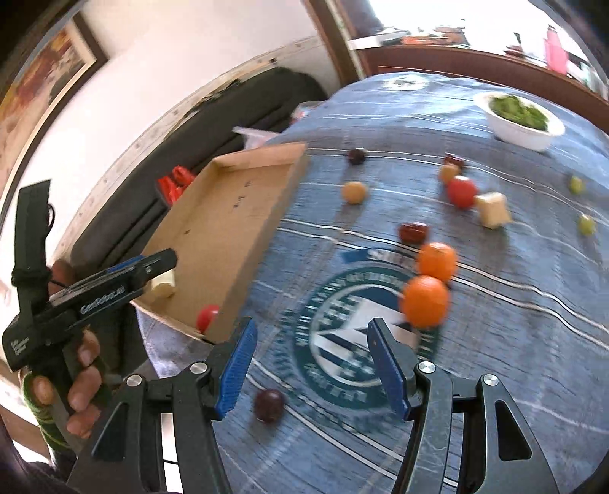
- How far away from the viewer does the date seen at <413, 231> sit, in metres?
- about 0.190 m
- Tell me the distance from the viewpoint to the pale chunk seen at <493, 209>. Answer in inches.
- about 6.2 in
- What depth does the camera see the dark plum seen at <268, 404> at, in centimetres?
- about 14.7 cm
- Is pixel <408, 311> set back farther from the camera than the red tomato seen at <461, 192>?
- no
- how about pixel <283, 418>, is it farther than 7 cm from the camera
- yes
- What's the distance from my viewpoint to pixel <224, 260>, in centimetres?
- about 27.3 cm
